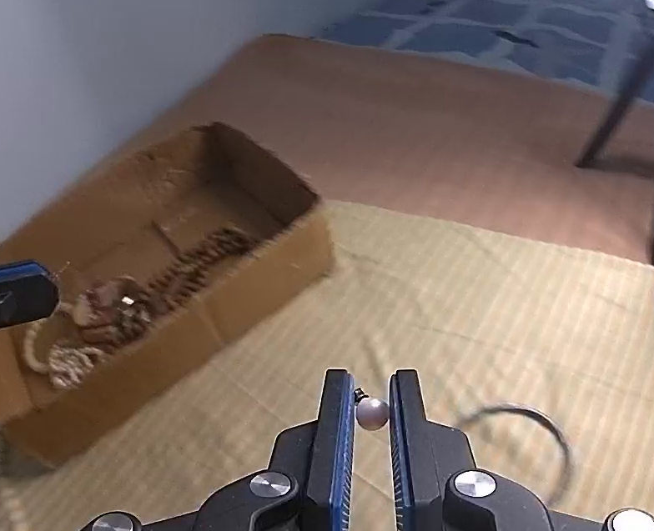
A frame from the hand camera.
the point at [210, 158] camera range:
43.8 centimeters
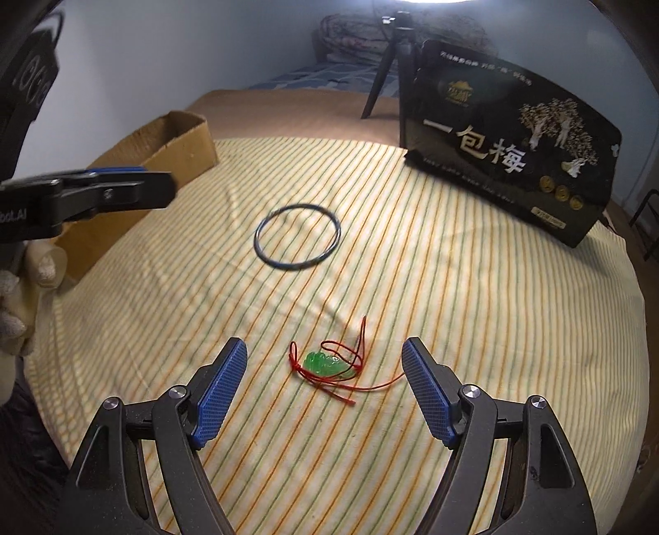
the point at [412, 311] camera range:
15.8 centimeters
